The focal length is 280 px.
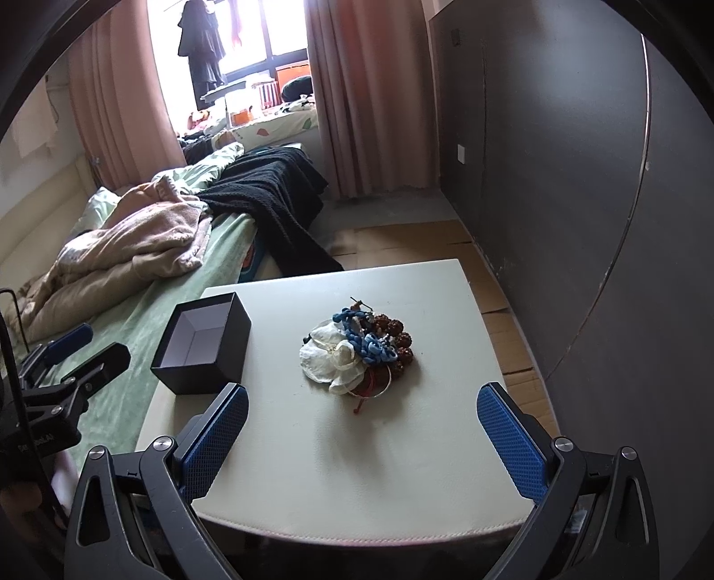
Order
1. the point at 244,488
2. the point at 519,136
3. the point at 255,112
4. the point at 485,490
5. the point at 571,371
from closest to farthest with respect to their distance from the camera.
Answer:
1. the point at 485,490
2. the point at 244,488
3. the point at 571,371
4. the point at 519,136
5. the point at 255,112

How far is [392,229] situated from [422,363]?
116.3 cm

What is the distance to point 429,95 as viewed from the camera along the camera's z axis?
45.76 inches

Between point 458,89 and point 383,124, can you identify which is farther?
point 383,124

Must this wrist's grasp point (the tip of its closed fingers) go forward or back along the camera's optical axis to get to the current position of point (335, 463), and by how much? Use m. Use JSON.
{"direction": "forward", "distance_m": 0.092}

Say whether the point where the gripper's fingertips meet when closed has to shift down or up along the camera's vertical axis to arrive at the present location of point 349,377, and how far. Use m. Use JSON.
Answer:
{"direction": "down", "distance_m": 0.030}

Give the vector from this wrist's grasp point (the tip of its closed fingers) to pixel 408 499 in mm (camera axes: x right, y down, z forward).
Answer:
(39, 125, 59)

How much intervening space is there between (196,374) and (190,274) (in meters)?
0.339

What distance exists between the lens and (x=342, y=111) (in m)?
1.225

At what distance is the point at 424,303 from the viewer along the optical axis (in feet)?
1.145

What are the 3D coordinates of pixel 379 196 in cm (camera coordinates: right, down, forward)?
(12.0, -70.9, 165.9)

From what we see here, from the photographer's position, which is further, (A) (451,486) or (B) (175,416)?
(B) (175,416)

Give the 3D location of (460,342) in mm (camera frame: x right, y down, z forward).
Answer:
(113, 40, 295)

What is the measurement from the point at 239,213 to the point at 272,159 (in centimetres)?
51.2

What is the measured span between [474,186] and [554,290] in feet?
2.246

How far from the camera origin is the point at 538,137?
51.3cm

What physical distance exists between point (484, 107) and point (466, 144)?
280 mm

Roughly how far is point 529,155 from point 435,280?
1.918 ft

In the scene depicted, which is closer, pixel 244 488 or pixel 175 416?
pixel 244 488

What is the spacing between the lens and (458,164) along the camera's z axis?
3.927 feet

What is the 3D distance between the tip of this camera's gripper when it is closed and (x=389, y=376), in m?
0.145

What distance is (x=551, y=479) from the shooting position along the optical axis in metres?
0.050

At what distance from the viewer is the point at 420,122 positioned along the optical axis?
1265mm

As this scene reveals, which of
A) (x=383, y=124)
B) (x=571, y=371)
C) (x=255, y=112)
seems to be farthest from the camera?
(x=255, y=112)

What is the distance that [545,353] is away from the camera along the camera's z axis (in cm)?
65.7

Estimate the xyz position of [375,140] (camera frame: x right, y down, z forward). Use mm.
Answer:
(83, -961, 1383)

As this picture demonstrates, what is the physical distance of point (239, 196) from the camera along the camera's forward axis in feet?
2.337
